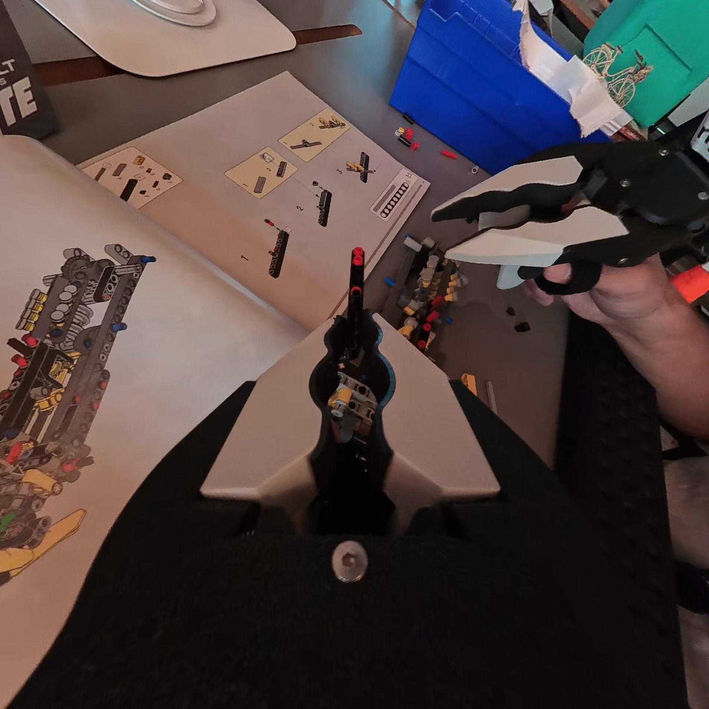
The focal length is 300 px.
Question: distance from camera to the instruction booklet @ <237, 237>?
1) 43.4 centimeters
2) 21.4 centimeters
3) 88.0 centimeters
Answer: 2)

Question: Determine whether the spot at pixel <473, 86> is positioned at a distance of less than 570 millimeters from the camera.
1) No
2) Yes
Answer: 2)

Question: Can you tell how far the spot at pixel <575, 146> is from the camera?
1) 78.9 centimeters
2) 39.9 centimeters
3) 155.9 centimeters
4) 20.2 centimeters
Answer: 4)

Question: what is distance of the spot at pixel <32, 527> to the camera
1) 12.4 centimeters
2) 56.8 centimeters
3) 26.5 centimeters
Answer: 1)

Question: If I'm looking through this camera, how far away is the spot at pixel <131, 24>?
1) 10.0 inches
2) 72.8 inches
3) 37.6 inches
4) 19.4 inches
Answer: 1)

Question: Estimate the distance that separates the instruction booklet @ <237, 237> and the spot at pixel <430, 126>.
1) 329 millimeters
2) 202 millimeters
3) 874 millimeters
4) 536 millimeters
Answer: 1)

